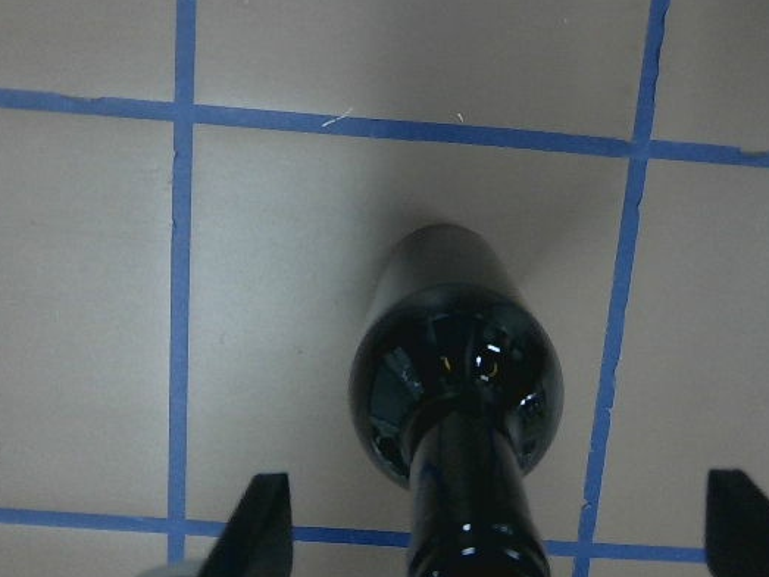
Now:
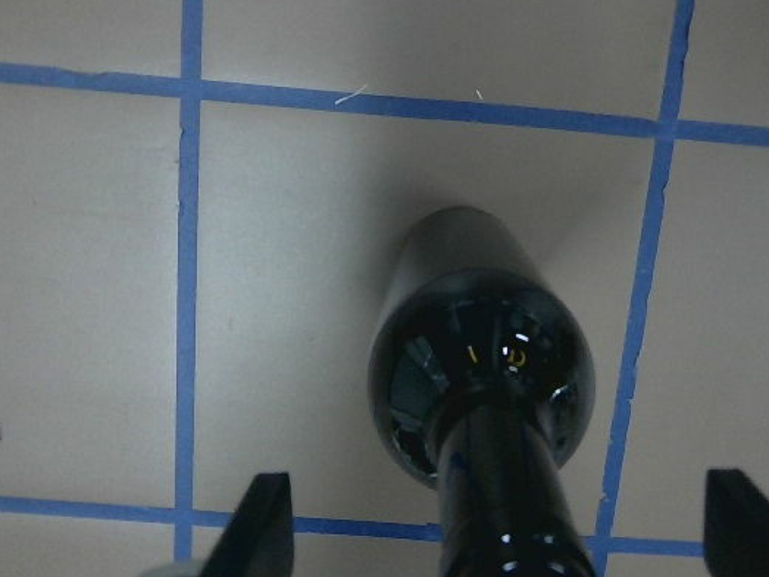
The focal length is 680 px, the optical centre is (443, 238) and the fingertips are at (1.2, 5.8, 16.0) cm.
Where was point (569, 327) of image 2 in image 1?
[538, 339]
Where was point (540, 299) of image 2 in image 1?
[512, 313]
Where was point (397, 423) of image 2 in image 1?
[377, 430]
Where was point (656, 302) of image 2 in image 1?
[632, 314]
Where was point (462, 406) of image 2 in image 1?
[435, 413]
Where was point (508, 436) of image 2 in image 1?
[475, 440]
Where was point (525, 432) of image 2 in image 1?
[492, 436]
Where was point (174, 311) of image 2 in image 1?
[167, 326]
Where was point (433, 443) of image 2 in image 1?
[407, 448]
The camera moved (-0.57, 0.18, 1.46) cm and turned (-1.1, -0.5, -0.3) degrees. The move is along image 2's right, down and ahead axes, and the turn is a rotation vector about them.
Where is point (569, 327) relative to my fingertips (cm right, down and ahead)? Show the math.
Same point in image 1: (538, 339)
Lens distortion: small
Corrected for the turn = (538, 339) rotated by (1.1, 0.5, 0.3) degrees = (543, 326)
Shift in x = 543 - 569 = -26 px
Pixels from centre = 543 - 443 = 100 px
Depth = (focal length × move right - pixels from centre × move ahead) / shift = (680 × (-0.57) - 100 × 1.46) / (-26) = (-387.6 - 146) / (-26) = -533.6 / (-26) = 20.5 cm
Right of the camera = (x - centre x) × depth / focal length = (569 - 443) × 20.5 / 680 = 3.8 cm
Down from the camera = (y - centre y) × depth / focal length = (327 - 238) × 20.5 / 680 = 2.7 cm
Offset = (right, down, depth) - fingertips = (3.8, 2.7, 20.5) - (1.2, 5.8, 16.0) = (2.6, -3.1, 4.5) cm
Between the fingers? no
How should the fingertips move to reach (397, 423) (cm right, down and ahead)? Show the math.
Same point in image 1: (377, 430)
Lens distortion: small
Corrected for the turn = (377, 430) rotated by (1.1, 0.5, 0.3) degrees = (382, 415)
Shift in x = 382 - 397 = -15 px
Pixels from centre = 382 - 443 = -61 px
Depth = (focal length × move right - pixels from centre × move ahead) / shift = (680 × (-0.57) - (-61) × 1.46) / (-15) = (-387.6 - (-89.06)) / (-15) = -298.54 / (-15) = 19.9 cm
Right of the camera = (x - centre x) × depth / focal length = (397 - 443) × 19.9 / 680 = -1.3 cm
Down from the camera = (y - centre y) × depth / focal length = (423 - 238) × 19.9 / 680 = 5.4 cm
Offset = (right, down, depth) - fingertips = (-1.3, 5.4, 19.9) - (1.2, 5.8, 16.0) = (-2.5, -0.4, 3.9) cm
Between the fingers? no
